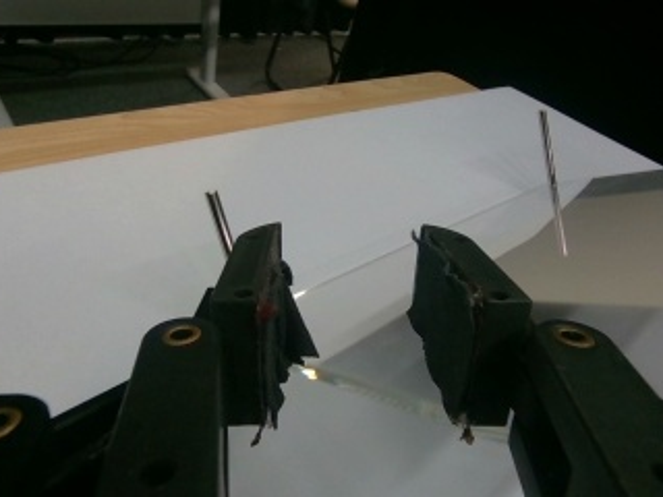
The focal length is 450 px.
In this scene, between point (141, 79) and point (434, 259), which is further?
point (141, 79)

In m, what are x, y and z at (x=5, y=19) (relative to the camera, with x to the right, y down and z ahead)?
(-0.995, -0.699, 1.312)

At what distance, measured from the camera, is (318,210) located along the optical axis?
0.31 m

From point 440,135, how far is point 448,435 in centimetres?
31.9

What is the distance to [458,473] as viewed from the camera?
194 millimetres

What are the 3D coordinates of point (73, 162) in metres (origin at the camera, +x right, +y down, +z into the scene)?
(-0.171, -0.057, 0.288)

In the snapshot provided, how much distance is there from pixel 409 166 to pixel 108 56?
1.91 metres

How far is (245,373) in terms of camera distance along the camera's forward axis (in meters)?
0.07

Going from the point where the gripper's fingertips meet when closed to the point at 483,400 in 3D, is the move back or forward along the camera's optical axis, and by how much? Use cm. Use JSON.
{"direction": "back", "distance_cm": 3.5}

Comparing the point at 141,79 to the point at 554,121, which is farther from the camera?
the point at 141,79

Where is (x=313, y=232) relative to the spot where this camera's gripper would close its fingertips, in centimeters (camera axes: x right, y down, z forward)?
(-1.6, -1.2, 18.0)

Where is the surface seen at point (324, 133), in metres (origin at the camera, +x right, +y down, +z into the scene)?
(-0.007, -0.101, 0.397)

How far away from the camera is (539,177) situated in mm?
431

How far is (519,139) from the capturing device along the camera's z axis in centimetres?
48.9

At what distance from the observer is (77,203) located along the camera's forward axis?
0.850ft

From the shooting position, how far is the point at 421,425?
207 millimetres

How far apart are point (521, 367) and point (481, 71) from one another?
1.15 metres

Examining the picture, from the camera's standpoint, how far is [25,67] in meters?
1.62

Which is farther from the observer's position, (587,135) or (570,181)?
(587,135)

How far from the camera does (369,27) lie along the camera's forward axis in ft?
4.80

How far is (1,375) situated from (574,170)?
19.35 inches

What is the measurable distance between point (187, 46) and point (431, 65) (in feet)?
4.54

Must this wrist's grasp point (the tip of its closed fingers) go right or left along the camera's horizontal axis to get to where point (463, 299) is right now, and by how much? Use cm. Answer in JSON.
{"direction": "right", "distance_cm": 1.8}

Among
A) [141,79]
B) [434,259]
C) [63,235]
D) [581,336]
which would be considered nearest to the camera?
[581,336]

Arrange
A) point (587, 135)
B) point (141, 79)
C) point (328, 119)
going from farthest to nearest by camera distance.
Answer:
point (141, 79), point (587, 135), point (328, 119)

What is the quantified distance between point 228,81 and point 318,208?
5.825 feet

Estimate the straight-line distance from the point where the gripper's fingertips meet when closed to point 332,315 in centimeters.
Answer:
13.5
